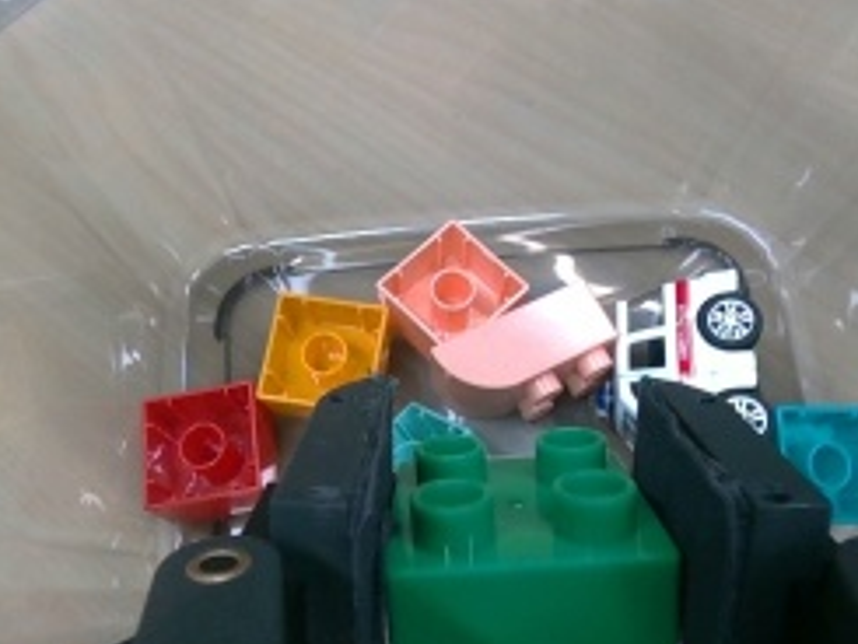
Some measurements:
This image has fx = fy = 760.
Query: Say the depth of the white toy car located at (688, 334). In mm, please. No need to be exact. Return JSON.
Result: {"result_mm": 201}
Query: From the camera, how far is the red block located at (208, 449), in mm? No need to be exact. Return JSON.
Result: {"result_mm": 210}
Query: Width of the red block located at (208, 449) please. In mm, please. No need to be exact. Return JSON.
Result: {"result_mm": 35}
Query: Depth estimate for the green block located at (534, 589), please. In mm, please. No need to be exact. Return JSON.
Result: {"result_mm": 83}
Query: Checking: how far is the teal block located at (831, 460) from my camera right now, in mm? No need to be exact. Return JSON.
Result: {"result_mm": 207}
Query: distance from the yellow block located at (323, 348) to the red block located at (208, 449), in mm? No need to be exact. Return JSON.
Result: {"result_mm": 43}
